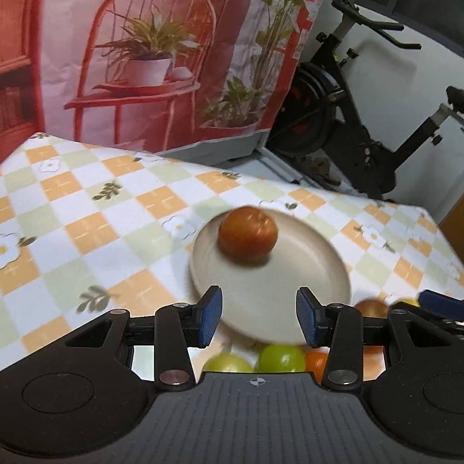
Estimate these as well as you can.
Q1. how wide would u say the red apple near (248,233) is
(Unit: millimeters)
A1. 67

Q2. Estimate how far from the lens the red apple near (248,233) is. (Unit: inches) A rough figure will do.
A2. 13

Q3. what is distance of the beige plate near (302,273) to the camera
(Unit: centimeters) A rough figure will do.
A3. 36

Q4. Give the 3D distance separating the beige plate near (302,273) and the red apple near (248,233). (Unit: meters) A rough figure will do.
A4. 0.10

